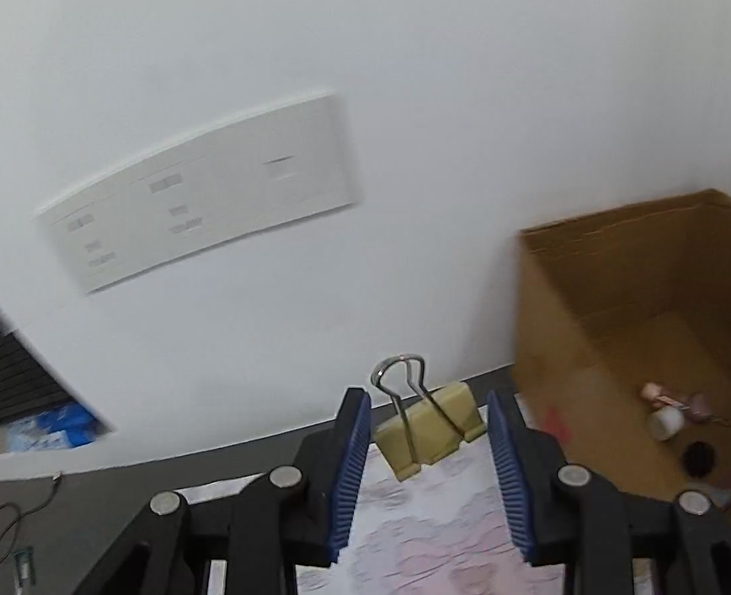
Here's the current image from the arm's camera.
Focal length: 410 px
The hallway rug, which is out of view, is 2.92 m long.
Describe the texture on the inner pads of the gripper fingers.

Fine parallel ridges

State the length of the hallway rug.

The hallway rug is 2.92 m long.

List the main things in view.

In view are a yellow binder clip, black gripper fingers with blue pads, an open cardboard box with small items inside, a white wall with a switch panel, and a white and pink patterned sheet.

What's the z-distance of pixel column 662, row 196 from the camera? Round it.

32 cm

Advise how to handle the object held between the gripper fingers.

Grip it firmly by its body and avoid bending its wire handles.

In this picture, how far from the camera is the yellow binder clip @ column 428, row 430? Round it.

13 cm

